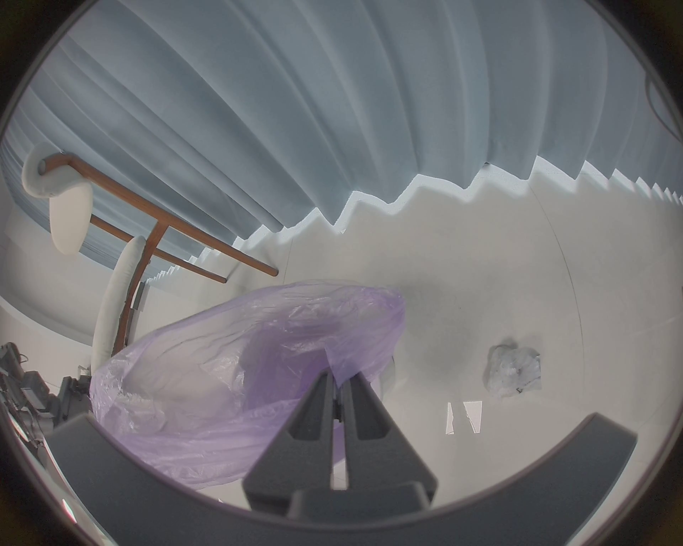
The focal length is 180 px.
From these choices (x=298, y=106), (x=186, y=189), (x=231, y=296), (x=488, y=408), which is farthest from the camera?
(x=231, y=296)

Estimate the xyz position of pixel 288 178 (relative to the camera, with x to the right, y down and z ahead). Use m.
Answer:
(-0.162, -0.294, 0.522)

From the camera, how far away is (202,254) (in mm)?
996

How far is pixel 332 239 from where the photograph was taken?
1.921 feet

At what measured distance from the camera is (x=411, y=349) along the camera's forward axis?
0.365m

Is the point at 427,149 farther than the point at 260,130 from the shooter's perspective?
Yes

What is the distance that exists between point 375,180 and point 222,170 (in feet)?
1.391

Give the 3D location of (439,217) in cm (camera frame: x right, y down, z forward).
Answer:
(26.6, -15.0, 44.8)

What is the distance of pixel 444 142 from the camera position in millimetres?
337

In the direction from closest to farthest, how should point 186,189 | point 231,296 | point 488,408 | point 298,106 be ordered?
1. point 488,408
2. point 298,106
3. point 186,189
4. point 231,296

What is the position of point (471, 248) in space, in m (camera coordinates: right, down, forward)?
(0.313, -0.060, 0.381)

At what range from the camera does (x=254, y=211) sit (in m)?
0.565

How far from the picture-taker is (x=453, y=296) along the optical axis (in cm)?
36.5

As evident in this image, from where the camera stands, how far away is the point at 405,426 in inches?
11.87

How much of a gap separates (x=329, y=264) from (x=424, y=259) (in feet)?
0.888

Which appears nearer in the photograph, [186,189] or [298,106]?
[298,106]

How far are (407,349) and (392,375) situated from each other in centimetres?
6.5

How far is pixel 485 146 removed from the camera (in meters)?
0.341

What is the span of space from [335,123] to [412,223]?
12.63 inches

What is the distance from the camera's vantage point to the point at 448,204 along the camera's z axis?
17.66 inches

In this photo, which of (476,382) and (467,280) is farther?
(467,280)

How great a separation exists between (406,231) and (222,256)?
3.032ft

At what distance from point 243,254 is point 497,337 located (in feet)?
2.224
